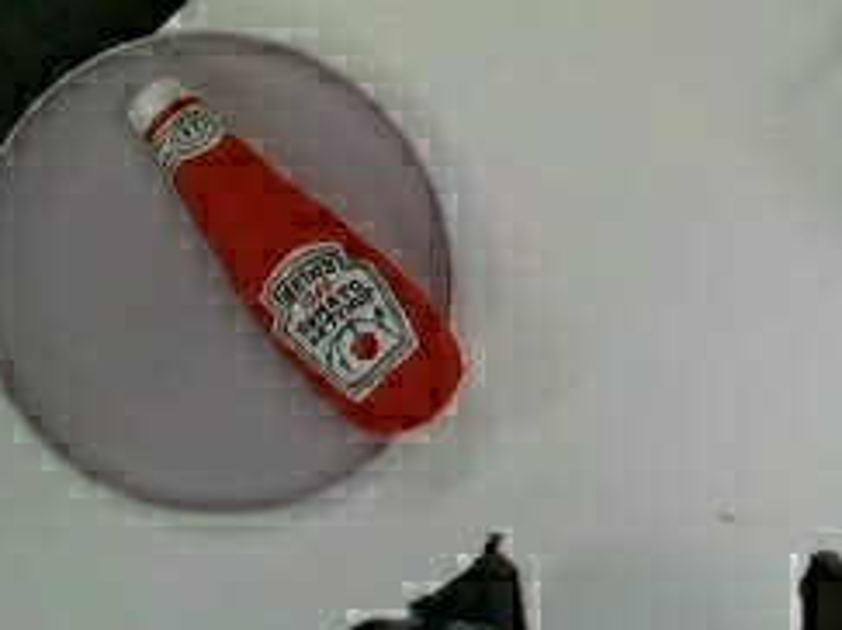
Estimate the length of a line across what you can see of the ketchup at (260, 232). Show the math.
Real span ~ 21.2 cm
Edges: (132, 104), (438, 410)
Span in pixels = sqrt((438 - 132)**2 + (410 - 104)**2) = 433 px
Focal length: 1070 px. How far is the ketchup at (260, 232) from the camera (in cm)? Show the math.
Depth = focal length * real span / span in pixels = 1070 * 21.2 / 433 = 52.4 cm
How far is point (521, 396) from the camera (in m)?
0.542
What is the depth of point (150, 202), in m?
0.517
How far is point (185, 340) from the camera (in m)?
0.516
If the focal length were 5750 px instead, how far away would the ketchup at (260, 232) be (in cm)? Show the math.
Depth = focal length * real span / span in pixels = 5750 * 21.2 / 433 = 281.5 cm
